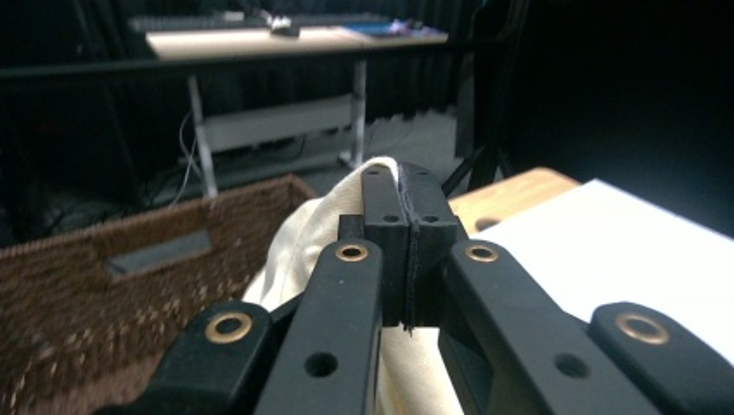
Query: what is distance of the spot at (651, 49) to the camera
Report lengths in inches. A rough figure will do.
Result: 40 inches
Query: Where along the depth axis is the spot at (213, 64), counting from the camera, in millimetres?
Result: 898 millimetres
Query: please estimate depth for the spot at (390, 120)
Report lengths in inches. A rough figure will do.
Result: 107 inches
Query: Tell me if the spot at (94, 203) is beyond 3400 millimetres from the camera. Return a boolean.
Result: false
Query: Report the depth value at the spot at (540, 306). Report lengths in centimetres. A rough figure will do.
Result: 6 centimetres
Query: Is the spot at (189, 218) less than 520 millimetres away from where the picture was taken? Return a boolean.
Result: true
